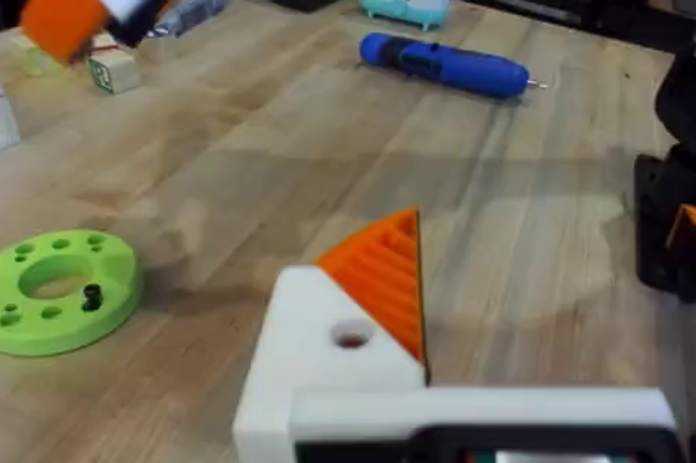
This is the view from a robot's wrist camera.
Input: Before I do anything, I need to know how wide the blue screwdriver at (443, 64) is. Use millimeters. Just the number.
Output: 46
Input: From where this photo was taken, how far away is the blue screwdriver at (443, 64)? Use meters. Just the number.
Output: 0.629
